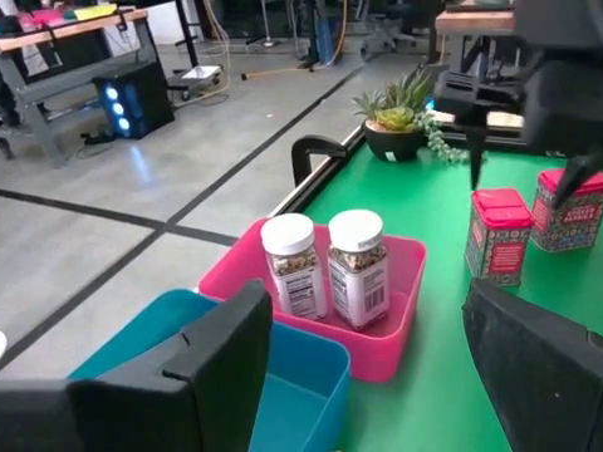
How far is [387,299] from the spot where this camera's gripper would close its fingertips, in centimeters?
30.0

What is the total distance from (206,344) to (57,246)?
258.8 cm

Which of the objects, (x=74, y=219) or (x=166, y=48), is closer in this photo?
(x=74, y=219)

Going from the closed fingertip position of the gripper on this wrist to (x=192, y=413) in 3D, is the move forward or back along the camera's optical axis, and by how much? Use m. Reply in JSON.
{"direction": "back", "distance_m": 0.049}

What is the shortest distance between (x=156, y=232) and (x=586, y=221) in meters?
2.149

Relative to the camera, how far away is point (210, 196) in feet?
8.320

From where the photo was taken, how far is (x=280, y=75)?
4634mm

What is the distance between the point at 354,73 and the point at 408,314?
14.339ft

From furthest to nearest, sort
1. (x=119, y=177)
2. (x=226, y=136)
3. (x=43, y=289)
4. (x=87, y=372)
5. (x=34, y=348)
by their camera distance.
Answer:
(x=226, y=136) > (x=119, y=177) > (x=43, y=289) > (x=34, y=348) > (x=87, y=372)

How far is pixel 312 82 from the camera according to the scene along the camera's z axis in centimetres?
425.7

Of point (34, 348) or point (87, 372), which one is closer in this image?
point (87, 372)

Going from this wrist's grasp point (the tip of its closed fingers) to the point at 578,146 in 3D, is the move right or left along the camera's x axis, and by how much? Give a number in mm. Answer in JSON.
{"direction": "right", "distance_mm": 166}

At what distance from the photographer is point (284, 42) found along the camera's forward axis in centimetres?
547.9

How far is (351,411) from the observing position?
1.083 feet

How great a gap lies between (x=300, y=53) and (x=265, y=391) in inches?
210.83

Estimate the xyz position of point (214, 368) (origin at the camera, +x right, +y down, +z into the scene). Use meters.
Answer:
(-0.014, 0.023, 0.066)

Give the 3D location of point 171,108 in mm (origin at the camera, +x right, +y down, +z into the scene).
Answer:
(-1166, -1062, 3765)

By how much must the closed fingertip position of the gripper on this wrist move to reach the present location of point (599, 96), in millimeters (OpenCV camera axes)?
(172, -103, 136)

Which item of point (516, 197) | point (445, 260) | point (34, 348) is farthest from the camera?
point (34, 348)

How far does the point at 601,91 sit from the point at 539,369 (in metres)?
0.256

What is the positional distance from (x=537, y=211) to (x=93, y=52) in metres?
3.852

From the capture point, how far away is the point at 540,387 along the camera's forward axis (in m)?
0.069

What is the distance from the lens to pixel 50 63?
10.823ft

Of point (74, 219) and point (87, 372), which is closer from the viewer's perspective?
point (87, 372)

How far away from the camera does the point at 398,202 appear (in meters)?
0.583

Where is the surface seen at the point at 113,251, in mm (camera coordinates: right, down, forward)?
(-972, 134, 2181)

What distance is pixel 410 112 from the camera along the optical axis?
25.70 inches
